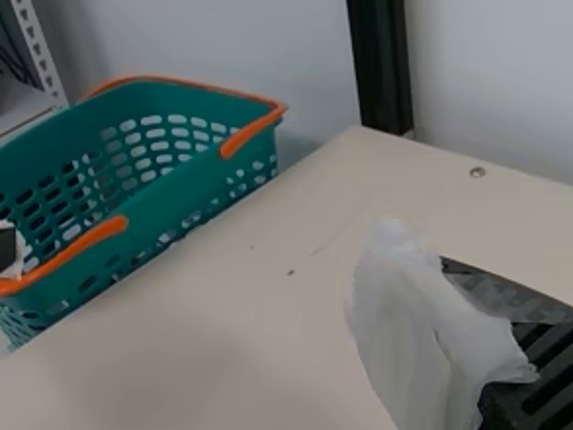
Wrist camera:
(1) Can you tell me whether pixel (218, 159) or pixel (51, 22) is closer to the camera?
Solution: Pixel (218, 159).
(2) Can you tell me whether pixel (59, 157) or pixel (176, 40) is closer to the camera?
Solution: Pixel (59, 157).
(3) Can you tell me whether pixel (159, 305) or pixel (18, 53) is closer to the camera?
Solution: Pixel (159, 305).
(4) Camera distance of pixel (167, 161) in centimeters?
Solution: 101.0 centimetres.
